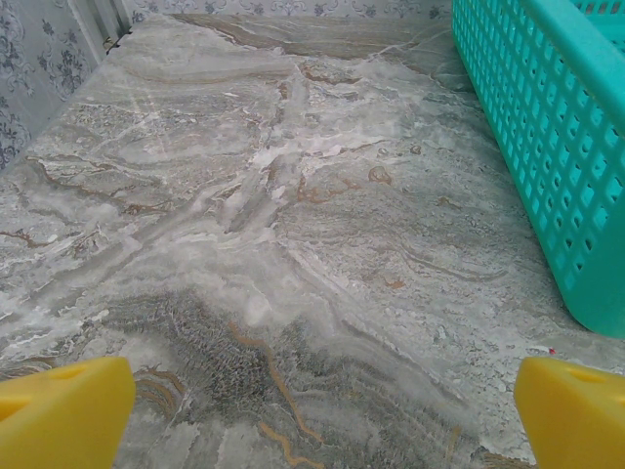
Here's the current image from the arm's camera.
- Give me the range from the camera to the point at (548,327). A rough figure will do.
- 166 mm
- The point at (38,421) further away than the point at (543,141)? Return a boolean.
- false
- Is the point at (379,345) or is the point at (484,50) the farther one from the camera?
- the point at (484,50)
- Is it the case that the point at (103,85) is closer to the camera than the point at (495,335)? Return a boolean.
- false
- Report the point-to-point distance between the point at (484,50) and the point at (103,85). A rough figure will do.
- 283 mm
